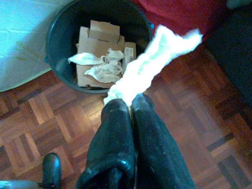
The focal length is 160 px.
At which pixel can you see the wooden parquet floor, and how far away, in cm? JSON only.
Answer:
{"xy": [59, 118], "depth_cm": 69.4}

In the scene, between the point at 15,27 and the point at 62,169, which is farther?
the point at 62,169

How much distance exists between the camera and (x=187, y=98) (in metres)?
0.711

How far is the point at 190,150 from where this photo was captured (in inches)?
26.69

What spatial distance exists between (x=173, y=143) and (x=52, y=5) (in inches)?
20.55

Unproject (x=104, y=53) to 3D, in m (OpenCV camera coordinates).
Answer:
(-0.076, -0.148, 0.574)

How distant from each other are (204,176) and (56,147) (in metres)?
0.632

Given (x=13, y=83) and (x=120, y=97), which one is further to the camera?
(x=13, y=83)

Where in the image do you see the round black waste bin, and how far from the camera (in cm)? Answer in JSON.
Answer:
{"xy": [59, 27], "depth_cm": 48.1}

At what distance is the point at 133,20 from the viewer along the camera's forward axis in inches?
19.51

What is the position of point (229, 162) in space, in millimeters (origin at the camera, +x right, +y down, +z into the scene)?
(440, 290, 670)

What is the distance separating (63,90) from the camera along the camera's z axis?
70.8cm

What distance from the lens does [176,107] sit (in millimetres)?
706

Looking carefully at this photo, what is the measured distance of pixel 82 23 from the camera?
1.765 feet

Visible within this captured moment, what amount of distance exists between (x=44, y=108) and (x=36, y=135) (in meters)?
0.117

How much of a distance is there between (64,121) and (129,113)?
675 millimetres

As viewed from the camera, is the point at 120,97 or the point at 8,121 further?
the point at 8,121

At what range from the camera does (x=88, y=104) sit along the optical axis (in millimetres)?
695

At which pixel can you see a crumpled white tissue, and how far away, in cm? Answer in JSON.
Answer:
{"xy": [155, 63], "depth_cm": 10.6}

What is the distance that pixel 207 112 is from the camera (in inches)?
27.57
